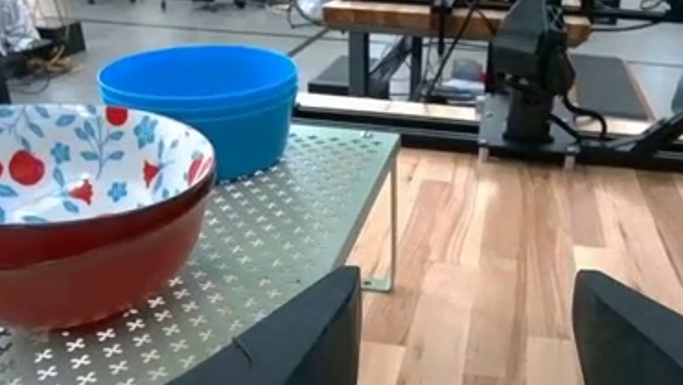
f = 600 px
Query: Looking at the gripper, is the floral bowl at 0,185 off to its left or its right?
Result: left
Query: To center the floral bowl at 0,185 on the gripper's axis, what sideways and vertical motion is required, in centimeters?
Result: 19.5 to the left, then 2.8 down
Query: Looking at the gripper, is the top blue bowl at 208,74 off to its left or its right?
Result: left
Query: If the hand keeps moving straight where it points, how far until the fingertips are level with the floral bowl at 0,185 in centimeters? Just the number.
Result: 14.7
